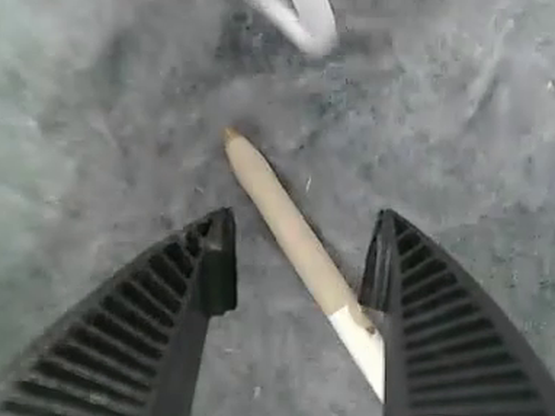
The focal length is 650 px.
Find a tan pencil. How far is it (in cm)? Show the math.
Position in the image: (273, 207)
Endpoints: (295, 271), (325, 251)
Span in pixels = sqrt((325 - 295)^2 + (271 - 251)^2) = 36 px
True span: about 1.1 cm
Distance = focal length * true span / span in pixels = 650 * 1.1 / 36 = 19.9 cm
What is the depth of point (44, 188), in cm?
22.1
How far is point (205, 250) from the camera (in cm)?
11.9
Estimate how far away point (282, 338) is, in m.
0.208
